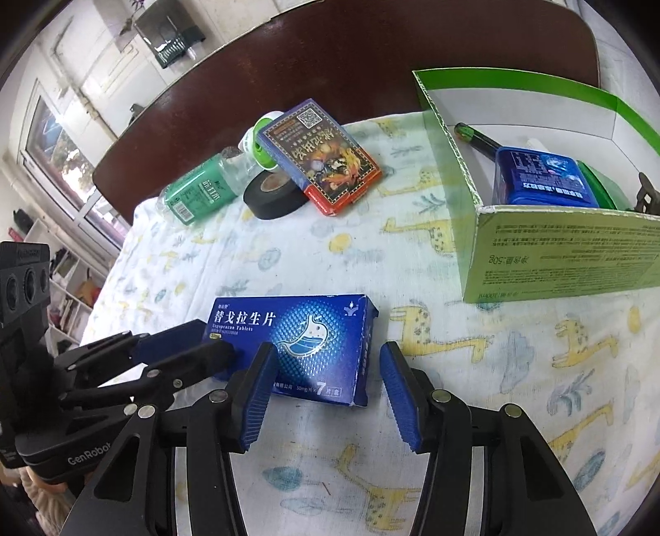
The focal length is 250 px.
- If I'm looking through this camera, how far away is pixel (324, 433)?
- Close to 0.107 metres.
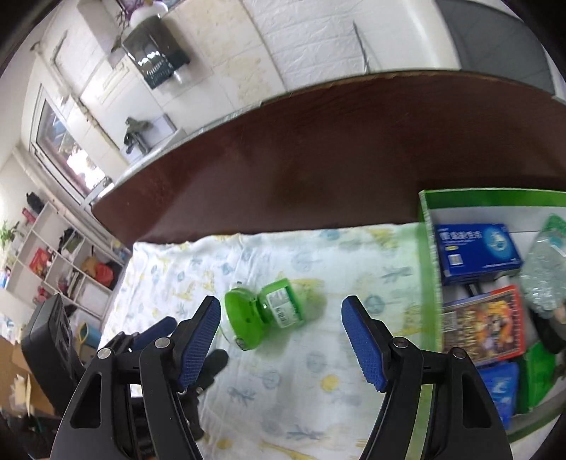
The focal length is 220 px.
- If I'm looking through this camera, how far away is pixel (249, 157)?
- Close to 0.179 metres.
